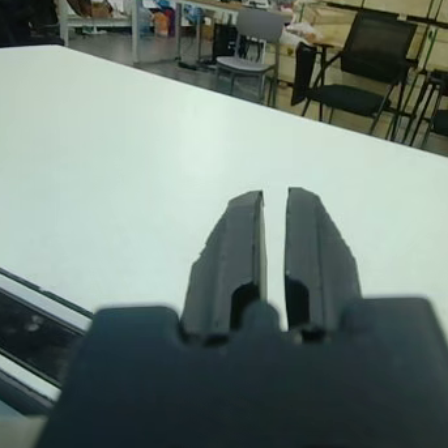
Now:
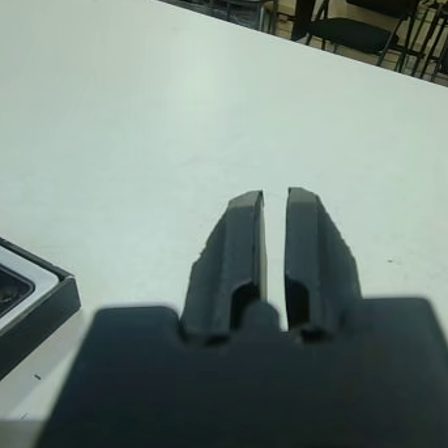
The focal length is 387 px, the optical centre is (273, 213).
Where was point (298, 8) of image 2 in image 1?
[297, 76]
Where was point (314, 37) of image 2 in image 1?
[312, 101]
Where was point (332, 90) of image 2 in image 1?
[337, 162]
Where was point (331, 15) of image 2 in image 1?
[327, 82]
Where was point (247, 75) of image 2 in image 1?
[261, 150]
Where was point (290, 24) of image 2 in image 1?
[290, 89]
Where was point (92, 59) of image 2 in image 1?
[126, 139]
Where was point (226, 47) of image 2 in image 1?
[240, 124]
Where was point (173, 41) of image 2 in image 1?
[193, 120]
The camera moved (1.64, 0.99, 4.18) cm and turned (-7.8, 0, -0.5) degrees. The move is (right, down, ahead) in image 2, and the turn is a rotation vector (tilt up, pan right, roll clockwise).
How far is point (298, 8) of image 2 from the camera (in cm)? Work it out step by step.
Match in image 1: (297, 76)
Lens distortion: small
Corrected for the turn = (297, 76) rotated by (7.8, 0, 0.5) degrees = (300, 14)
Disparity in y = 14 - 8 = 6 px, too small to triangulate
Depth ~ 234.7 cm
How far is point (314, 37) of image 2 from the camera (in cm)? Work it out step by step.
Match in image 1: (312, 101)
Lens distortion: small
Corrected for the turn = (312, 101) rotated by (7.8, 0, 0.5) degrees = (315, 42)
Disparity in y = 42 - 37 = 5 px, too small to triangulate
Depth ~ 244.5 cm
